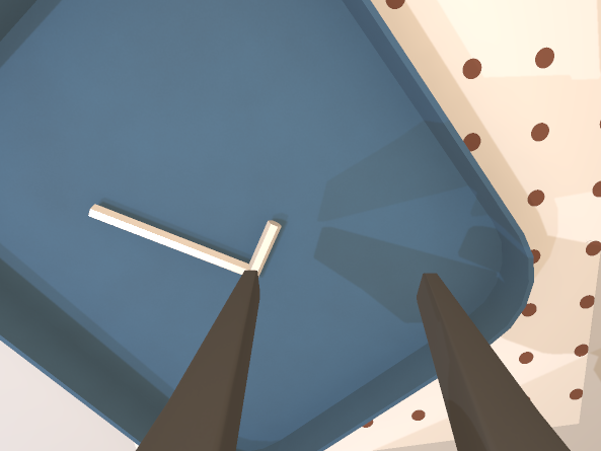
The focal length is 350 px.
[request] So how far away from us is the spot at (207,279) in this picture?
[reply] Approx. 174 mm.
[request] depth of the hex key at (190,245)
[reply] Approx. 162 mm.
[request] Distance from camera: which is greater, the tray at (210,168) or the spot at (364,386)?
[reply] The spot at (364,386).
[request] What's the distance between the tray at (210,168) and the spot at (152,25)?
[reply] Approx. 59 mm.
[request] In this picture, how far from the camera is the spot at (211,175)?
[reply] Approx. 158 mm.
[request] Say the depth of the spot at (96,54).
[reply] Approx. 142 mm.
